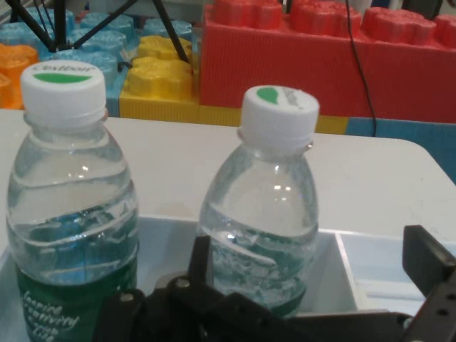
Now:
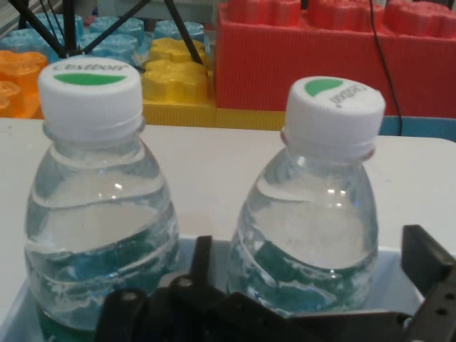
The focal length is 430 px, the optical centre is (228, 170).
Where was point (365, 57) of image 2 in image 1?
[342, 61]
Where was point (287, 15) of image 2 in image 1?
[269, 19]
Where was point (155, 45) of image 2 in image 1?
[143, 42]
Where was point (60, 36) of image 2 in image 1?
[51, 31]
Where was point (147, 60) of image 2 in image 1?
[135, 57]
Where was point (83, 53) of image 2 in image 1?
[72, 48]
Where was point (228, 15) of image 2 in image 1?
[212, 16]
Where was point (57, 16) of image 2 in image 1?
[48, 10]
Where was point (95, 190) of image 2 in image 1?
[65, 170]
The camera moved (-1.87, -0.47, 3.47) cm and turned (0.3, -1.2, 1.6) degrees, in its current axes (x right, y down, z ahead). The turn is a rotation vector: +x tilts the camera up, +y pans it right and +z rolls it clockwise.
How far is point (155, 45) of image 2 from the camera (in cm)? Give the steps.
In image 1: (143, 42)
Lens distortion: small
With the camera's turn undone = (143, 42) rotated by (-0.3, 1.2, -1.6) degrees = (149, 47)
Shift in x = 149 - 155 = -6 px, too small to triangulate
Depth ~ 92.8 cm
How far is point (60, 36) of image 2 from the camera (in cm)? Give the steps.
In image 1: (51, 31)
Lens distortion: small
With the camera's turn undone = (51, 31) rotated by (-0.3, 1.2, -1.6) degrees = (58, 39)
Shift in y = 39 - 36 = 3 px, too small to triangulate
Depth ~ 91.4 cm
